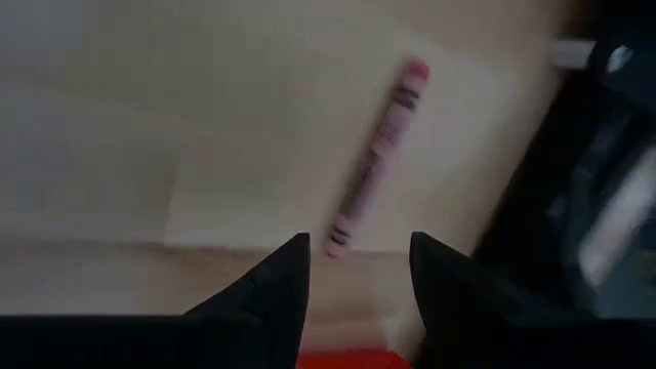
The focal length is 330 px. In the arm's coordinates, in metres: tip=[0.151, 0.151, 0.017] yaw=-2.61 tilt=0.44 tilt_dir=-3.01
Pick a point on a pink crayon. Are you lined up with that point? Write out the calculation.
Pink crayon: pixel (395, 123)
Going straight down, the gripper lands at: (330, 201)
Offset right in the picture ≈ 0.027 m
Offset up in the picture ≈ 0.028 m
Picture right, in the arm's axes = (cos(yaw), sin(yaw)) = (cos(-2.61), sin(-2.61)) = (-0.862, -0.507)
Picture up, in the arm's axes = (-sin(yaw), cos(yaw)) = (0.507, -0.862)
Move = offset right × picture right + offset up × picture up = 0.027 × (-0.862, -0.507) + 0.028 × (0.507, -0.862) = (-0.009, -0.038) m
Target = tip + move = (0.151, 0.151) + (-0.009, -0.038) = (0.142, 0.113) m
Length of the move = √((-0.009)² + (-0.038)²) = 0.039 m
Lined up (within 0.02 m)? 0.039 ≥ 0.02, so no
